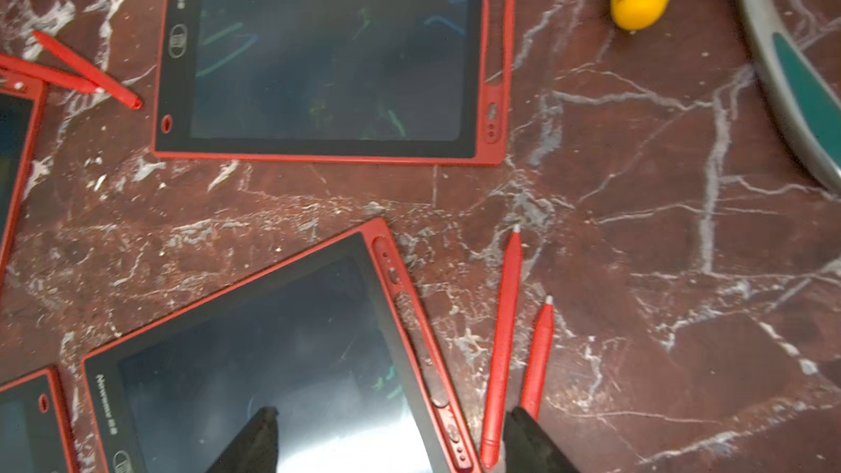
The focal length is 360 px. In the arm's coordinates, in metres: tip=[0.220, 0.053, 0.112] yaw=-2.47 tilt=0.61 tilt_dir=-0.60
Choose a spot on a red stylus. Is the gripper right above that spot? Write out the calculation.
Red stylus: at (515, 250)
Where the gripper would land: (426, 346)
Gap right in the picture ≈ 0.047 m
Gap up in the picture ≈ 0.047 m
Picture right, in the arm's axes = (cos(yaw), sin(yaw)) = (cos(-2.47), sin(-2.47)) = (-0.783, -0.622)
Picture up, in the arm's axes = (-sin(yaw), cos(yaw)) = (0.622, -0.783)
Move = gap right · picture right + gap up · picture up = 0.047 · (-0.783, -0.622) + 0.047 · (0.622, -0.783) = (-0.008, -0.066) m
Goal = tip + move = (0.220, 0.053) + (-0.008, -0.066) = (0.212, -0.013) m
Length of the move = √((-0.008)² + (-0.066)²) = 0.066 m
Lined up (within 0.02 m)? 0.066 ≥ 0.02, so no
